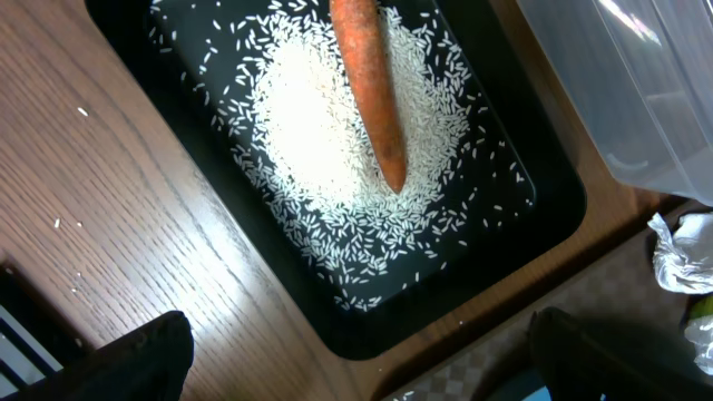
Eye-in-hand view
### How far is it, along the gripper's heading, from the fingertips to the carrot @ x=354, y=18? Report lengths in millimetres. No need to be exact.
Approximately 158 mm

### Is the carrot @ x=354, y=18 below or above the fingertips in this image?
Above

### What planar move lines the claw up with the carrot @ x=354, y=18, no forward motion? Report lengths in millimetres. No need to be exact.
2 mm to the left, 75 mm up

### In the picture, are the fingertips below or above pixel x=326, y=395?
Above

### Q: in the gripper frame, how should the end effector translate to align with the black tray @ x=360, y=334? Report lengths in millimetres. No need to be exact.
1 mm to the right, 121 mm down

